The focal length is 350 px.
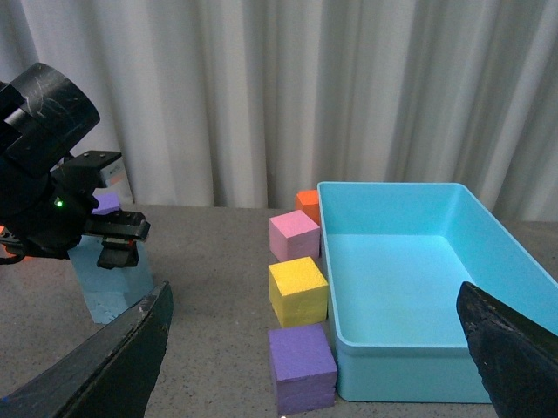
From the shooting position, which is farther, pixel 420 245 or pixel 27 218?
pixel 420 245

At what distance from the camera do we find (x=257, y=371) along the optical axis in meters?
0.386

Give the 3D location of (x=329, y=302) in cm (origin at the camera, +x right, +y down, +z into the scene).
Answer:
(5.6, 10.2, 39.5)

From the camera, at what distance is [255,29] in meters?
0.553

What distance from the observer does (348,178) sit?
725 millimetres

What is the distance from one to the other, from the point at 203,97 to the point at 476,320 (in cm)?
61.3

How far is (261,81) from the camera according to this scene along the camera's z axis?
603 millimetres

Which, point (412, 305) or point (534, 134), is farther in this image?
point (534, 134)

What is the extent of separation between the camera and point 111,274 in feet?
1.293

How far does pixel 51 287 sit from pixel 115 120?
1.047ft

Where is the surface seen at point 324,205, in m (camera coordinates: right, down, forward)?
(0.077, -0.012, 0.591)

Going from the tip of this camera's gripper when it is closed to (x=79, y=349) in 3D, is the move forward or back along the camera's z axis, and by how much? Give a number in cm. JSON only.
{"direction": "back", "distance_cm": 2.9}

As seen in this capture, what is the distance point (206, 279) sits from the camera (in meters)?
0.518

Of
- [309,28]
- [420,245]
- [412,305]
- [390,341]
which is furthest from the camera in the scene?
[420,245]

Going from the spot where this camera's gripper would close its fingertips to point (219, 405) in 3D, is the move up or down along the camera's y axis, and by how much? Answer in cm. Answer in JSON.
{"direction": "down", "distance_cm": 17.5}

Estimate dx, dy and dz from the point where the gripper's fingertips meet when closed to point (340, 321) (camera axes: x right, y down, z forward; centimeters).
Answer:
(7.0, 11.6, 34.3)

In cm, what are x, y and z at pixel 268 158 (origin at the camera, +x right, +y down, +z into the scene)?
(-2.1, -11.0, 69.5)

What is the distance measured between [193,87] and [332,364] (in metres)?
0.494

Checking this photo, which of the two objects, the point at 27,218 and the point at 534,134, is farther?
the point at 534,134

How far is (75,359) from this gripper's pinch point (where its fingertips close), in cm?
5.8

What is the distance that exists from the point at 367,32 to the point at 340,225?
329 millimetres

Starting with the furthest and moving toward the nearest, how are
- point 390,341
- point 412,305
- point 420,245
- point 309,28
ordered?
point 420,245 > point 309,28 > point 412,305 > point 390,341

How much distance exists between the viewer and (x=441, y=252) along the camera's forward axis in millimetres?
573

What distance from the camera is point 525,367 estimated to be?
2.97 inches

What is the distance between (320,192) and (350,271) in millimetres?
133

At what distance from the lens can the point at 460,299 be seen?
0.099 meters

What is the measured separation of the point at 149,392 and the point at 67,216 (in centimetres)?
29.2
